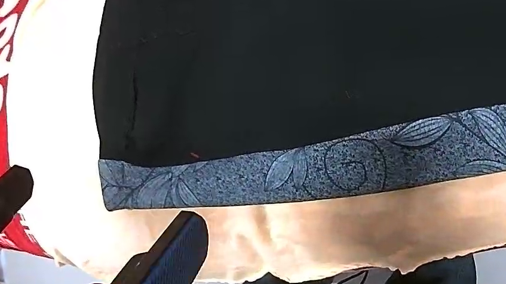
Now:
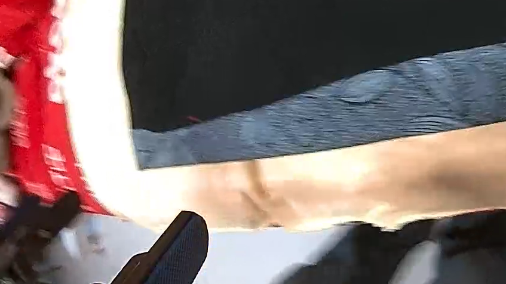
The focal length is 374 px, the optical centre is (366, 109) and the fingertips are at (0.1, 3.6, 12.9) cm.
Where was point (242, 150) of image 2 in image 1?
[264, 193]
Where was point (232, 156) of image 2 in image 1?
[249, 198]
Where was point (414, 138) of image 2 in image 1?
[463, 180]
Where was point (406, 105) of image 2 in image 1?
[460, 150]
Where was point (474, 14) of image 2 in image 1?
out of view
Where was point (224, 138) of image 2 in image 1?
[242, 178]
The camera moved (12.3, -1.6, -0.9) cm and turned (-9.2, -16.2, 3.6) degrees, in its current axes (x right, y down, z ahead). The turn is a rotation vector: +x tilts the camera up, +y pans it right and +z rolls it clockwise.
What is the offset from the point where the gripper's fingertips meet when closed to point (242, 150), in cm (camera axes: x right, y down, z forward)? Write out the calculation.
Match in image 1: (264, 193)
Lens distortion: small
Without the rotation = (264, 193) rotated by (9.2, 16.2, -3.6) degrees = (377, 132)
Disparity in x = 377 - 242 = 135 px
Pixels from centre = 377 - 366 = 11 px
Depth = (focal length * move right - pixels from centre * move ahead) / disparity = (374 * 12.3 - 11 * (-0.9)) / 135 = (4600.2 - (-9.9)) / 135 = 4610.1 / 135 = 34.1 cm
Right of the camera ≈ -11.8 cm
Down from the camera ≈ 3.9 cm
Offset = (right, down, depth) - fingertips = (-11.8, 3.9, 34.1) - (0.1, 3.6, 12.9) = (-11.9, 0.3, 21.2) cm
Would the fingertips close on that exact spot? no
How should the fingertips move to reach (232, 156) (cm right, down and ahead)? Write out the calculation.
Match in image 1: (249, 198)
Lens distortion: small
Without the rotation = (249, 198) rotated by (9.2, 16.2, -3.6) degrees = (363, 137)
Disparity in x = 363 - 232 = 131 px
Pixels from centre = 363 - 366 = -3 px
Depth = (focal length * move right - pixels from centre * move ahead) / disparity = (374 * 12.3 - (-3) * (-0.9)) / 131 = (4600.2 - 2.7) / 131 = 4597.5 / 131 = 35.1 cm
Right of the camera ≈ -13.3 cm
Down from the camera ≈ 4.6 cm
Offset = (right, down, depth) - fingertips = (-13.3, 4.6, 35.1) - (0.1, 3.6, 12.9) = (-13.4, 1.0, 22.2) cm
Would the fingertips close on that exact spot? no
